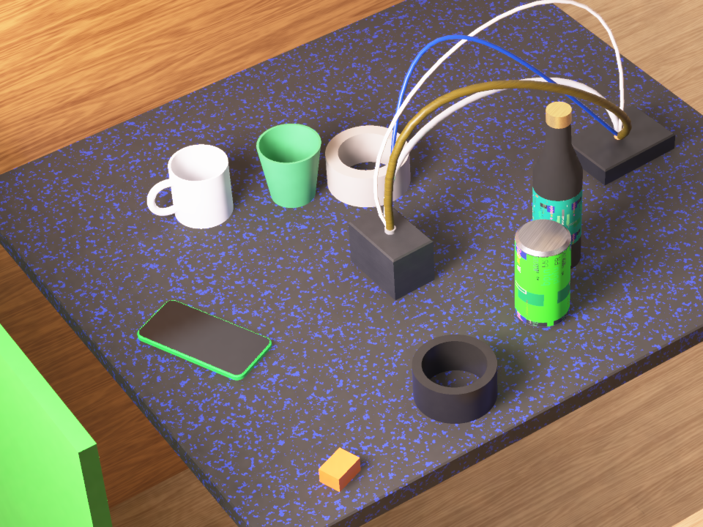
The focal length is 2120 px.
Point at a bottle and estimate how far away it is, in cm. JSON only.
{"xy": [559, 178], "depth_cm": 252.9}
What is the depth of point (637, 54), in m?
4.129
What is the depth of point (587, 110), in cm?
270.8
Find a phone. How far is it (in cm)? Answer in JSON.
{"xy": [204, 339], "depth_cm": 255.6}
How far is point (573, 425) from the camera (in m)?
3.402
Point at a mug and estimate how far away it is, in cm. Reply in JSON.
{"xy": [197, 187], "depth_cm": 267.7}
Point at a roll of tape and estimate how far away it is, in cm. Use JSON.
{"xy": [359, 181], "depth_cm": 270.8}
